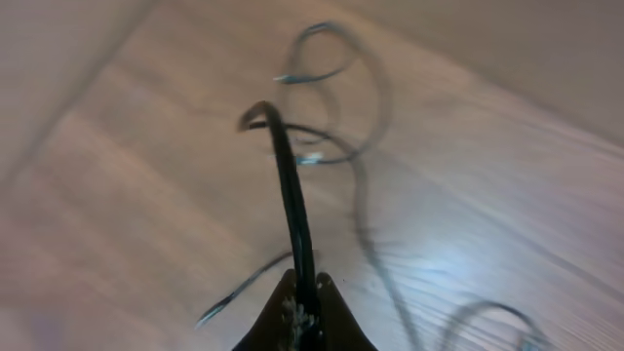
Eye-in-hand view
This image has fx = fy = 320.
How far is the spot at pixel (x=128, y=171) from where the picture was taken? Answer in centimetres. 47.6 cm from the camera.
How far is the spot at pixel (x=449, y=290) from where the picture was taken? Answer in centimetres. 38.8 cm from the camera.
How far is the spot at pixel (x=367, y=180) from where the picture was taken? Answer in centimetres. 42.9 cm from the camera.
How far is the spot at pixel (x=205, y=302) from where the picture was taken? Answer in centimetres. 41.9 cm from the camera.
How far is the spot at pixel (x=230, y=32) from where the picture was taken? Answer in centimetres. 50.7 cm from the camera.
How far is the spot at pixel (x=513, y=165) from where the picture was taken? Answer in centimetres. 41.1 cm from the camera.
